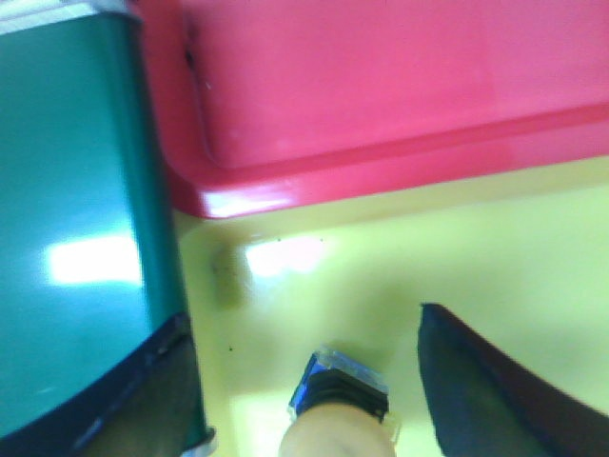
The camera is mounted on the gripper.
> Say the depth of the red tray at pixel (318, 100). I need it in mm.
227 millimeters
> Please check if the fingers are aligned to the yellow tray at pixel (508, 249) within 51 millimeters. Answer yes or no.
No
> Forward gap along the approach axis between gripper tips and the yellow tray at pixel (508, 249)? I need it in mm.
105 millimeters
> Relative to my fingertips, how far to the side is the red tray at pixel (318, 100)? I need it in mm.
Right by 4 millimeters
> Identify whether the end effector should move up or down in the wrist image to point at the red tray at pixel (318, 100).
Up
